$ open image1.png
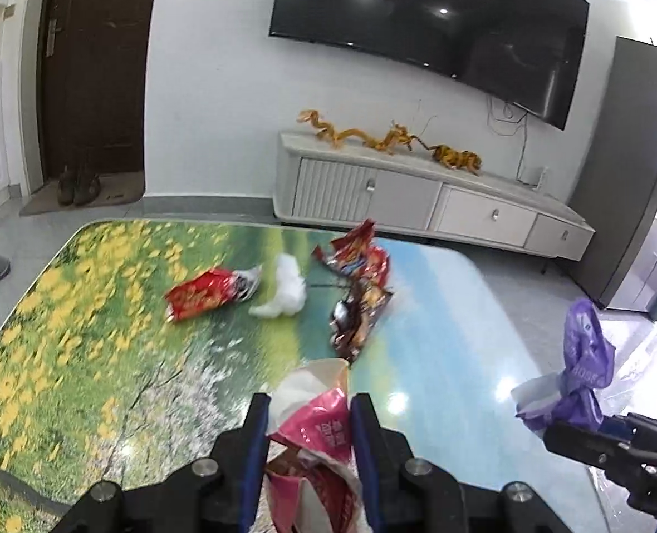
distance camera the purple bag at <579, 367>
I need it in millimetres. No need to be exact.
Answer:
141 millimeters.
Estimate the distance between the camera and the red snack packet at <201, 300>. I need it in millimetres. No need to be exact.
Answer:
291 millimeters.
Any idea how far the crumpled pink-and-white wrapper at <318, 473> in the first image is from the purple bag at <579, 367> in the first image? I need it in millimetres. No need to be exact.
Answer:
147 millimeters.
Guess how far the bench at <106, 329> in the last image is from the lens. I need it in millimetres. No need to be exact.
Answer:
261 millimeters.
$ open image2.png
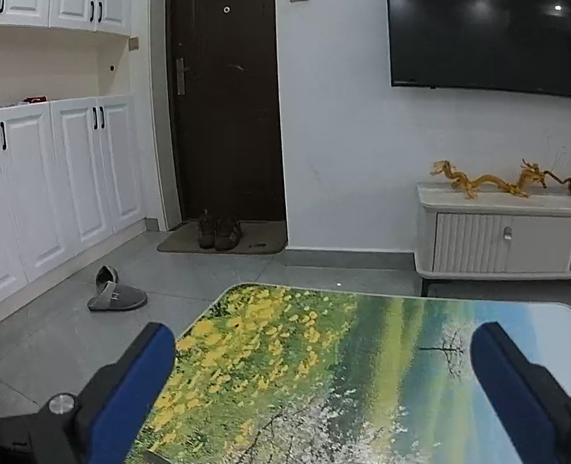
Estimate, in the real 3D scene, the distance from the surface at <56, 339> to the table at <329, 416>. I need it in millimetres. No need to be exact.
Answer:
1371 millimeters.
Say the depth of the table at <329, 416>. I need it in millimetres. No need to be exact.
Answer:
356 millimeters.
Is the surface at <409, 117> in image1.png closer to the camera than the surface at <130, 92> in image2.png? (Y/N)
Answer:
Y.
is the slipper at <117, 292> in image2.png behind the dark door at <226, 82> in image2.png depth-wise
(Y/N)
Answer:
N.
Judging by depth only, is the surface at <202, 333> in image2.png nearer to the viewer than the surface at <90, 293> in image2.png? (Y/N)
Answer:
Y.
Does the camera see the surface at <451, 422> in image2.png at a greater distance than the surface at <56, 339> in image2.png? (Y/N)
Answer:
N.
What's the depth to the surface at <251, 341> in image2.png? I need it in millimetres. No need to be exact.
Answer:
502 millimeters.
